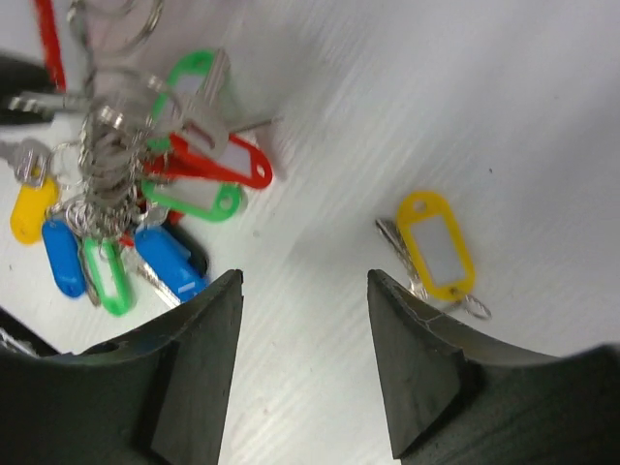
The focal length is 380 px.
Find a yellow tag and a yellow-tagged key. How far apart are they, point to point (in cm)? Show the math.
Yellow tag: pixel (33, 202), depth ≈ 20.7 cm
Yellow-tagged key: pixel (427, 225), depth ≈ 15.8 cm
Difference across the image ≈ 20.3 cm
Depth difference = 20.7 − 15.8 = 4.9 cm
Straight-line distance = √(difference across the image² + depth difference²) = √(20.3² + 4.9²) = 20.9 cm
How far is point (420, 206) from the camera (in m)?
0.157
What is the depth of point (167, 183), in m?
0.176
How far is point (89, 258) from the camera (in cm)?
20.8
